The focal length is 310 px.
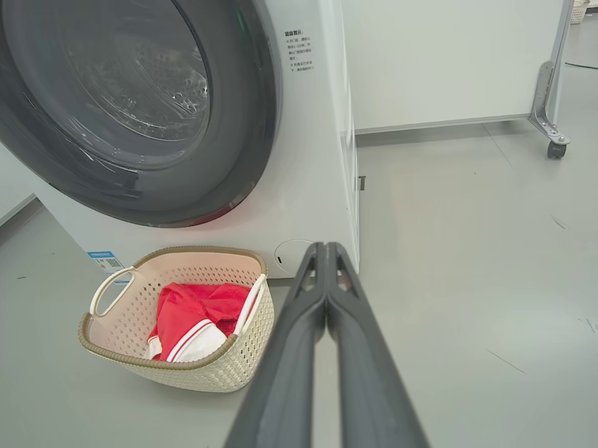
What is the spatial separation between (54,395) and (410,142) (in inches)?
47.15

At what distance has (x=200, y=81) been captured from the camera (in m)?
0.439

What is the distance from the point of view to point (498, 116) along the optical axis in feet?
3.088

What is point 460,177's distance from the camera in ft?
2.851

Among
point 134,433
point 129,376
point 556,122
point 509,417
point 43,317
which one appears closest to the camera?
point 509,417

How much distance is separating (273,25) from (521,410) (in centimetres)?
59.7

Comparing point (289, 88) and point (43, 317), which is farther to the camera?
point (43, 317)

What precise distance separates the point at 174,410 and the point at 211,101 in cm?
48.9

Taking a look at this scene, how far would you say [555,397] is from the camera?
1.258 feet

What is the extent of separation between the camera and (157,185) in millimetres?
500

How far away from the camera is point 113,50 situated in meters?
0.441

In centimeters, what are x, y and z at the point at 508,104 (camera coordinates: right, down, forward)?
(63.9, -36.8, 91.5)

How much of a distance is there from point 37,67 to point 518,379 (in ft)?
2.787

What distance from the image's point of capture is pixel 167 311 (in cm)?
52.1

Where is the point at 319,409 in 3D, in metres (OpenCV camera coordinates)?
(0.030, 0.277, 0.432)

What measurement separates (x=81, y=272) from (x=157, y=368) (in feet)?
1.964

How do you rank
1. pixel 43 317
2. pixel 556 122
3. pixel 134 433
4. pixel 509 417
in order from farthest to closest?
pixel 556 122
pixel 43 317
pixel 134 433
pixel 509 417

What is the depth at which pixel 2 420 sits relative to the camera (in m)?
0.525

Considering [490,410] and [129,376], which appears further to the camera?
[129,376]

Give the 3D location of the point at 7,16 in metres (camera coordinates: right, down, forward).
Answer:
(-0.388, -0.276, 0.414)

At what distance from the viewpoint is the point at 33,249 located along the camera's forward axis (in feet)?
3.380

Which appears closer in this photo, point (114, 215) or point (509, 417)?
point (509, 417)

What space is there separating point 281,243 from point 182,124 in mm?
255
